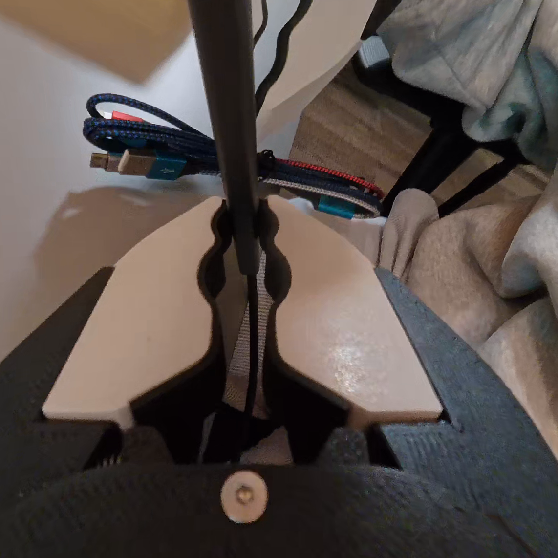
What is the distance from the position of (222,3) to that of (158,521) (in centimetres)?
6.7

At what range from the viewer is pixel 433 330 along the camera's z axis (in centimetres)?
8.2

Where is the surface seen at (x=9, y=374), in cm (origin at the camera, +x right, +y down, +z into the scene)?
(-4.8, 1.6, 6.9)

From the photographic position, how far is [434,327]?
0.273 feet

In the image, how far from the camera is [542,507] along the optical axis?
5.9 centimetres

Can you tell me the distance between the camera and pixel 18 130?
0.541ft

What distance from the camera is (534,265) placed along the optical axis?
24.9 centimetres

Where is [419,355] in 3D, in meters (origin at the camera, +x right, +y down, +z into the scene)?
(0.026, 0.013, 0.077)

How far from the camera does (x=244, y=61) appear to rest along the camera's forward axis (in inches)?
2.30

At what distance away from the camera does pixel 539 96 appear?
1.057 ft

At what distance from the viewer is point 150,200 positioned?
0.19m

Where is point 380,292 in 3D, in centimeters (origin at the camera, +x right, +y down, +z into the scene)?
(2.2, 0.2, 8.9)

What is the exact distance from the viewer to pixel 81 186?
17.0 centimetres
